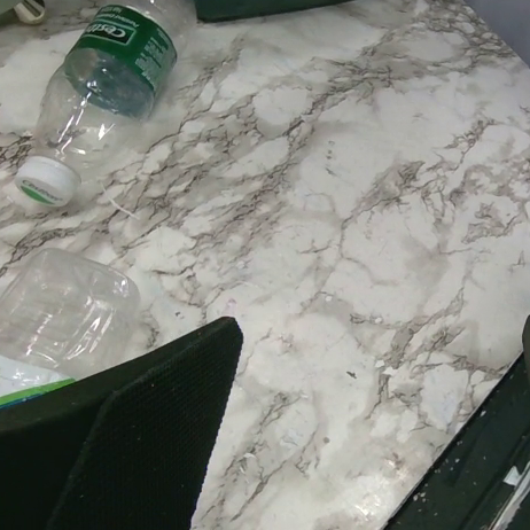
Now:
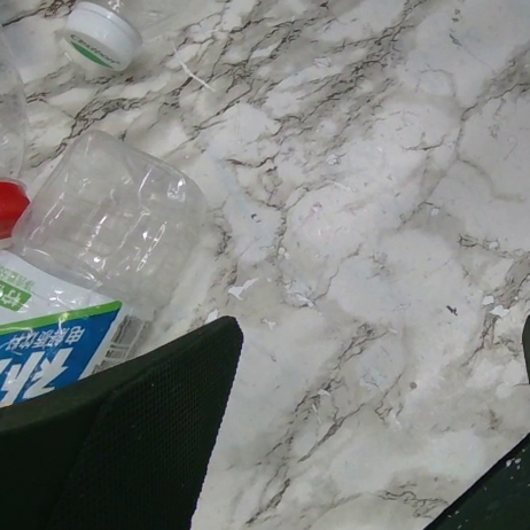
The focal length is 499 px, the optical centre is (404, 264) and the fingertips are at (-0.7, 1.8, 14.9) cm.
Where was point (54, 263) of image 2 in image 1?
[18, 350]
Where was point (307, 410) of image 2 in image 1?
[236, 473]
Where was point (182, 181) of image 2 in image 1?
[125, 281]
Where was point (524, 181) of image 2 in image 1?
[396, 270]
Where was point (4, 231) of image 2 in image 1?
out of view
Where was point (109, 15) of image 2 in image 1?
[56, 164]
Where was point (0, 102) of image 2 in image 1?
out of view
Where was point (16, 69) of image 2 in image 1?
out of view
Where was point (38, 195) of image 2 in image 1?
out of view
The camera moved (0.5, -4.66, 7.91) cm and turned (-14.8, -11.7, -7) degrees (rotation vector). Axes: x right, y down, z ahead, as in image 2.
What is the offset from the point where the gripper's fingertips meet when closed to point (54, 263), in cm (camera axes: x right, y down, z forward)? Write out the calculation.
In image 1: (18, 350)
Lens distortion: small
With the camera's turn undone = (18, 350) rotated by (14.8, 11.7, 7) degrees = (161, 181)
Parallax in x = 161 - 54 = 107 px
Pixels from centre = 161 - 404 = -243 px
Depth = (focal length * move right - pixels from centre * move ahead) / parallax = (499 * 0.5 - (-243) * 7.91) / 107 = (249.5 - (-1922.13)) / 107 = 2171.63 / 107 = 20.3 cm
Right of the camera ~ -14.4 cm
Down from the camera ~ -0.1 cm
From the fingertips = (right, down, depth) - fingertips = (-14.4, -0.1, 20.3) - (-0.7, 1.8, 14.9) = (-13.7, -1.9, 5.4) cm
Would closing now pinch that exact spot? no
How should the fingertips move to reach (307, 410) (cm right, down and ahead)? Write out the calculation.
In image 1: (236, 473)
Lens distortion: small
With the camera's turn undone = (236, 473) rotated by (14.8, 11.7, 7) degrees = (337, 314)
Parallax in y = 314 - 410 = -96 px
Pixels from centre = 314 - 264 = 50 px
Depth = (focal length * move down - pixels from centre * move ahead) / parallax = (499 * (-4.66) - 50 * 7.91) / (-96) = (-2325.34 - 395.5) / (-96) = -2720.84 / (-96) = 28.3 cm
Right of the camera = (x - centre x) * depth / focal length = (307 - 404) * 28.3 / 499 = -5.5 cm
Down from the camera = (y - centre y) * depth / focal length = (410 - 264) * 28.3 / 499 = 8.3 cm
From the fingertips = (right, down, depth) - fingertips = (-5.5, 8.3, 28.3) - (-0.7, 1.8, 14.9) = (-4.8, 6.5, 13.4) cm
Would closing now pinch that exact spot? no
